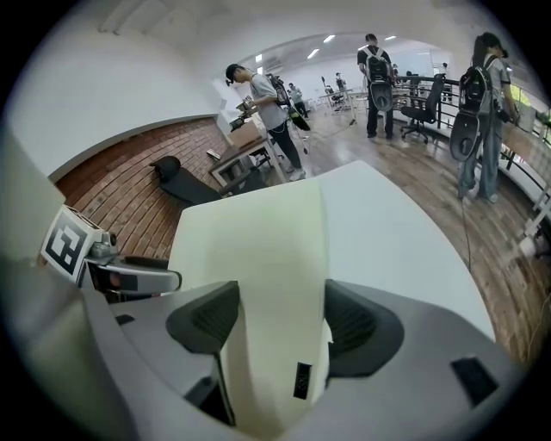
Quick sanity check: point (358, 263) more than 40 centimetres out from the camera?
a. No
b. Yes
a.
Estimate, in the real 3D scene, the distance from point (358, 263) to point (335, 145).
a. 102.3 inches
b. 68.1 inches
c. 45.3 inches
a.
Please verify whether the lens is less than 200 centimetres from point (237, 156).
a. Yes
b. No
a.
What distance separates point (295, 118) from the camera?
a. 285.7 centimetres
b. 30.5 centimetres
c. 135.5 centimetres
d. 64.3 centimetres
c.
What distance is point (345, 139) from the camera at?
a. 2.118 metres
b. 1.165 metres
a.
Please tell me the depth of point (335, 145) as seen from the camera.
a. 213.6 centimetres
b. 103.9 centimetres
a.
